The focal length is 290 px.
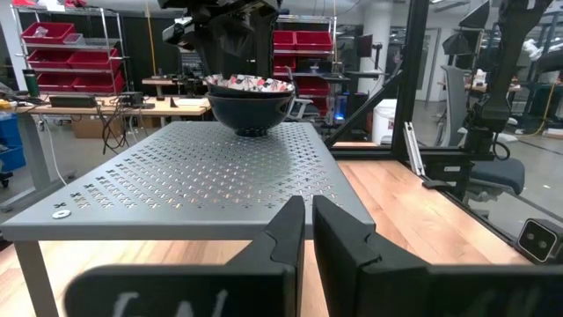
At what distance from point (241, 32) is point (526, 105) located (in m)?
5.78

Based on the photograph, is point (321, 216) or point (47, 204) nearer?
point (321, 216)

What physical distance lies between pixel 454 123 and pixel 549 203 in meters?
1.40

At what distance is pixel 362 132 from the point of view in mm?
4230

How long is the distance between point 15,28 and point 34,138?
8.947 ft

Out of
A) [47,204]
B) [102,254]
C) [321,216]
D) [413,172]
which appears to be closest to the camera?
[321,216]

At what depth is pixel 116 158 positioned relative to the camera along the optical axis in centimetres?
29.1

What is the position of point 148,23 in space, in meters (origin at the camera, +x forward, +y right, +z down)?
(4.377, -2.102, -2.140)

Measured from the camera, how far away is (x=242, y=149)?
0.33m

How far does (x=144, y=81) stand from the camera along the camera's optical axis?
13.651ft

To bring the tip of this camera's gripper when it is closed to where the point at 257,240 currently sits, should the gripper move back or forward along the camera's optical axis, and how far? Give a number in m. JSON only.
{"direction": "back", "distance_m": 0.040}

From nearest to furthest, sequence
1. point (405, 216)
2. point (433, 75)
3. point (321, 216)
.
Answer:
point (321, 216)
point (405, 216)
point (433, 75)

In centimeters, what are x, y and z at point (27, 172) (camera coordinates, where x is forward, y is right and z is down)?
(304.0, -276.4, 11.5)

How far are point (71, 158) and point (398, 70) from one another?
146.86 inches

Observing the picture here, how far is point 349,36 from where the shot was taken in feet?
13.68

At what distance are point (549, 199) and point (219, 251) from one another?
124.73 inches

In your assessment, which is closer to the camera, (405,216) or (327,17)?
(405,216)

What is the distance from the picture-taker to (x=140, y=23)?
437.9 centimetres

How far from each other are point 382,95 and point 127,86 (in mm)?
4862

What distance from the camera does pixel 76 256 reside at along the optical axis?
37.4 cm

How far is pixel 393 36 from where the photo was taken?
388.6 centimetres

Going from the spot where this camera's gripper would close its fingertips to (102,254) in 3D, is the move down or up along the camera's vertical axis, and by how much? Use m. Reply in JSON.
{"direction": "down", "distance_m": 0.107}

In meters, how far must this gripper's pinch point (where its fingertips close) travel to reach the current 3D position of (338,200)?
0.11

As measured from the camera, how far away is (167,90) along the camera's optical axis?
168.01 inches

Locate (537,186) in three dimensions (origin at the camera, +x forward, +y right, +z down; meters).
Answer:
(2.721, 2.456, 0.239)

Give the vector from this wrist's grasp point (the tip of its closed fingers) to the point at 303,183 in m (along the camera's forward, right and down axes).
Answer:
(0.130, 0.006, -0.001)

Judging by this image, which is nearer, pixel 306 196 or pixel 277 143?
pixel 306 196
